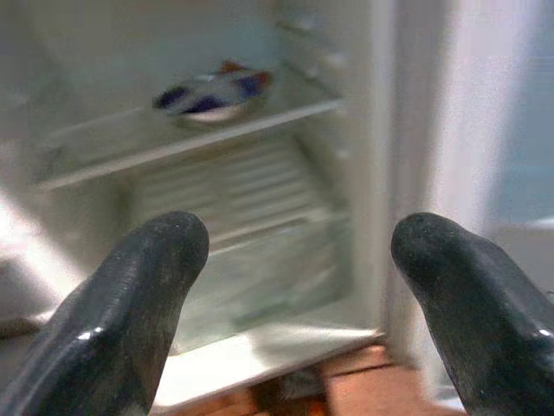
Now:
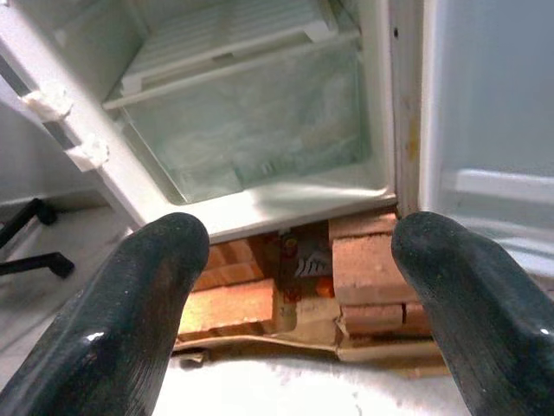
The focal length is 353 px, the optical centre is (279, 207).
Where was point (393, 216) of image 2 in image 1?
[382, 348]
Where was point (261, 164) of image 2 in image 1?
[254, 309]
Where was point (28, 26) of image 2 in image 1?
[47, 240]
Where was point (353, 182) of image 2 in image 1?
[341, 320]
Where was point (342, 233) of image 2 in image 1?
[335, 371]
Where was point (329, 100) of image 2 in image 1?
[320, 257]
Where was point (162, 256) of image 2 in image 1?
on the gripper
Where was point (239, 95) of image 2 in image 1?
[242, 263]
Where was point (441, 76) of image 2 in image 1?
hidden
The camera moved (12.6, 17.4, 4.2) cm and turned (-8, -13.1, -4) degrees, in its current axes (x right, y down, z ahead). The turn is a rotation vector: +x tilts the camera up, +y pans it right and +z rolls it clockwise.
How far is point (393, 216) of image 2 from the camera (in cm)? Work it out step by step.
Match in image 1: (382, 348)
Lens distortion: small
With the camera's turn undone = (382, 348) rotated by (8, 13.1, 4) degrees = (461, 314)
Parallax in y = 314 - 216 = 98 px
Pixels from centre = 314 - 207 = 107 px
Depth = (focal length × move down - pixels from centre × move ahead) / parallax = (353 × 17.4 - 107 × 4.2) / 98 = (6142.2 - 449.4) / 98 = 5692.8 / 98 = 58.1 cm
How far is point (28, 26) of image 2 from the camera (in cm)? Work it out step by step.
Match in image 1: (47, 240)
Lens distortion: small
With the camera's turn undone = (47, 240) rotated by (8, 13.1, 4) degrees = (149, 178)
Parallax in y = 178 - 26 = 152 px
Pixels from centre = 178 - 207 = -29 px
Depth = (focal length × move down - pixels from centre × move ahead) / parallax = (353 × 17.4 - (-29) × 4.2) / 152 = (6142.2 - (-121.8)) / 152 = 6264 / 152 = 41.2 cm
